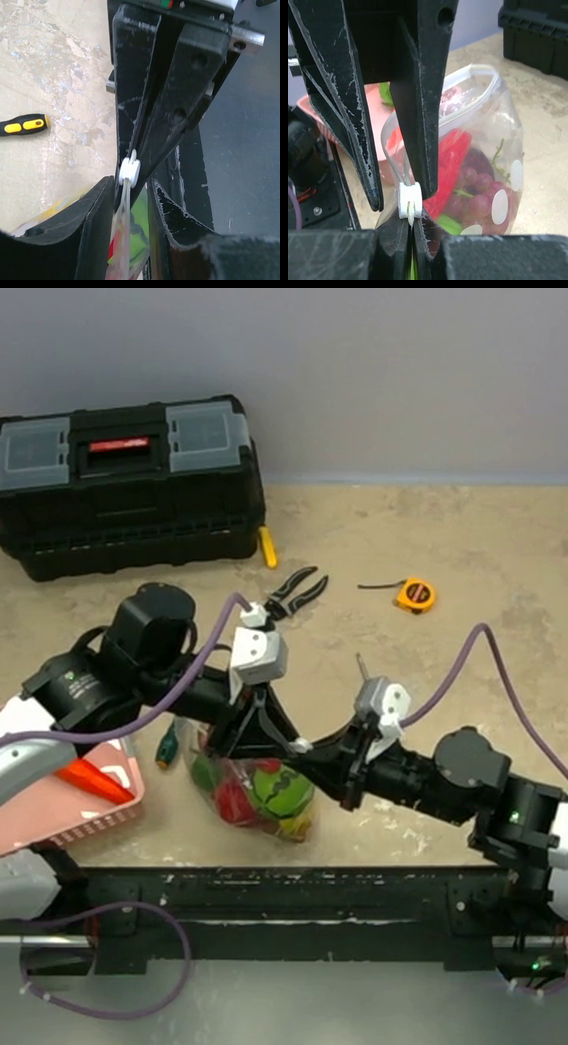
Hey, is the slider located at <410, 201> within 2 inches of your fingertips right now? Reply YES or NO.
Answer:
YES
